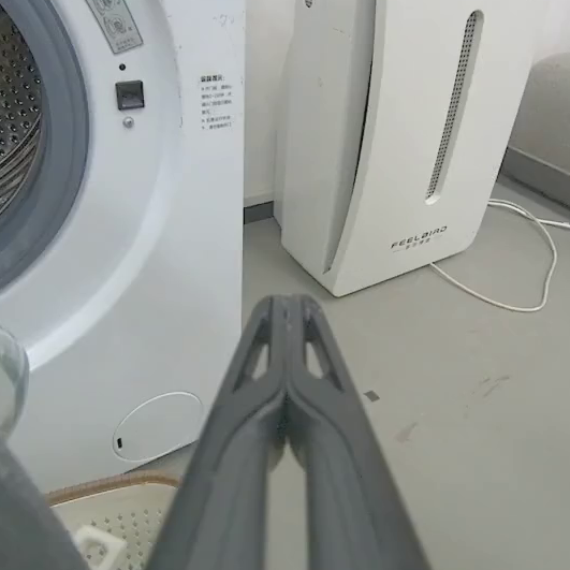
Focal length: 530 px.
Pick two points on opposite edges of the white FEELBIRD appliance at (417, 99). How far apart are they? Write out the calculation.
Physical span ≈ 40.4 cm
Edge pixels: (286, 86), (516, 110)
Span in pixels = sqrt((516 - 286)^2 + (110 - 86)^2) = 231 px
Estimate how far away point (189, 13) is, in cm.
39.7
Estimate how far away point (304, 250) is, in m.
1.033
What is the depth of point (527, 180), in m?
1.395
